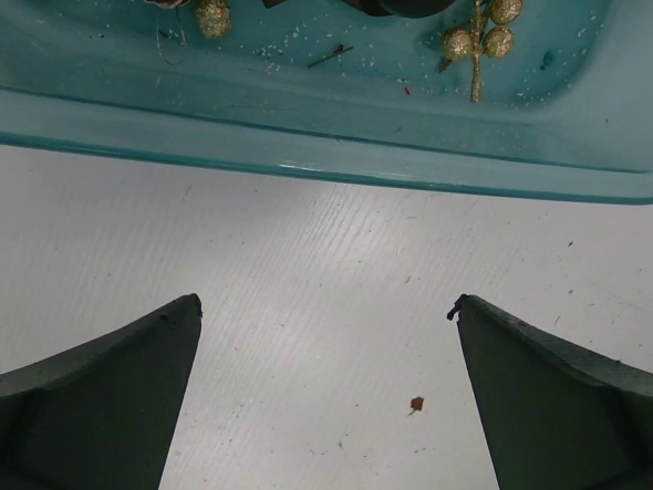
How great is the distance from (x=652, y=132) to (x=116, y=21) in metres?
0.308

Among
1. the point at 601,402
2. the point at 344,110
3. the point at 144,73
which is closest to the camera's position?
the point at 601,402

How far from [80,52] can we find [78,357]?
143 millimetres

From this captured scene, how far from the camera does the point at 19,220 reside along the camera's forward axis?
0.193 meters

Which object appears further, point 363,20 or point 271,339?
point 271,339

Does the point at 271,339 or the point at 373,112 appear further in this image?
the point at 271,339

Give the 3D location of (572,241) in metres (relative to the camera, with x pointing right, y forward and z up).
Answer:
(0.163, 0.283, 0.002)

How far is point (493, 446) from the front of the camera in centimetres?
11.5

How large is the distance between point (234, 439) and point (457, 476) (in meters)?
0.186

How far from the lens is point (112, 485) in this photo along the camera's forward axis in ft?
0.295

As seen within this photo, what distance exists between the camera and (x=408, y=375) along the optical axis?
0.932 feet

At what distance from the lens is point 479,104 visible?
232 millimetres

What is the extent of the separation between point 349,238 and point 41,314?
6.21 inches

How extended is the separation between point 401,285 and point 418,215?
0.144ft

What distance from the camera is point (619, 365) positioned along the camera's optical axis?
84 millimetres

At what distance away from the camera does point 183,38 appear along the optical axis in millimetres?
186

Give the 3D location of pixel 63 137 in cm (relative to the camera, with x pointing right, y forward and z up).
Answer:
(-6.9, 11.5, 2.8)

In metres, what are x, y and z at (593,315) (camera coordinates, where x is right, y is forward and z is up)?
(0.197, 0.314, -0.052)

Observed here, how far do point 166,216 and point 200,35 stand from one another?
0.269ft

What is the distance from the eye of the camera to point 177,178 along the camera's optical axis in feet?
0.670

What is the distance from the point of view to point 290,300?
24.2 centimetres

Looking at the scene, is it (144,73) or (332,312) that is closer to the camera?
(144,73)

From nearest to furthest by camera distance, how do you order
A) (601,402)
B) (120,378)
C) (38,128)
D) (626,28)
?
(601,402), (120,378), (38,128), (626,28)
